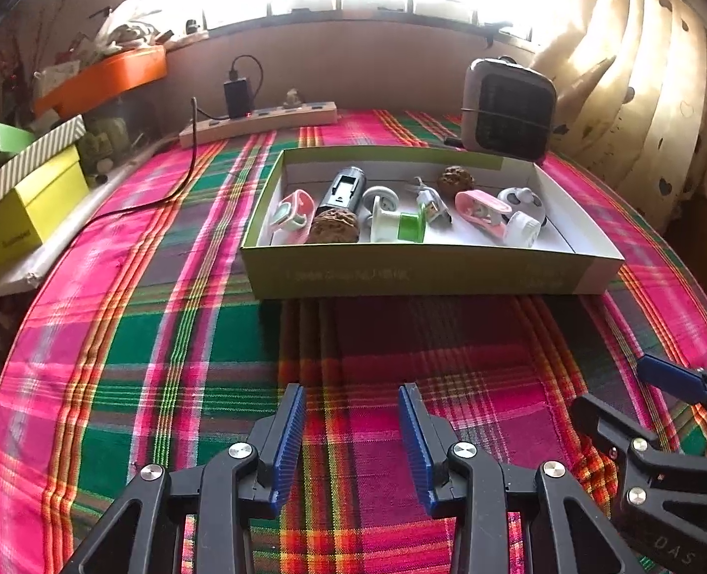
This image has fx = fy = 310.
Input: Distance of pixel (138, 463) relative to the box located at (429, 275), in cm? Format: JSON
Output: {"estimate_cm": 17.1}
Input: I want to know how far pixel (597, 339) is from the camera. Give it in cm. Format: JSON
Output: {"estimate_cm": 14.5}
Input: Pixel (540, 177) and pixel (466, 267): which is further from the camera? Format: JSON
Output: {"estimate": "pixel (540, 177)"}
